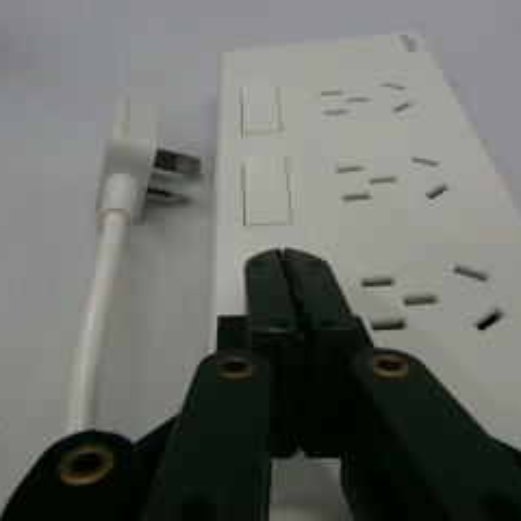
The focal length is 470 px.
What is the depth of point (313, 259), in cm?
9.7
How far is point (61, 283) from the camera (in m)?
0.161
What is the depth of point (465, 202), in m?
0.132
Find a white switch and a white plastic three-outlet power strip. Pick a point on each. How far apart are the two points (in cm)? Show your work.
White switch: pixel (268, 196), depth ≈ 14.1 cm
White plastic three-outlet power strip: pixel (359, 181), depth ≈ 14.2 cm
Gap in the image plane ≈ 2.8 cm
Depth gap = 14.2 − 14.1 = 0.1 cm
Straight-line distance = √(gap in the image plane² + depth gap²) = √(2.8² + 0.1²) = 2.8 cm
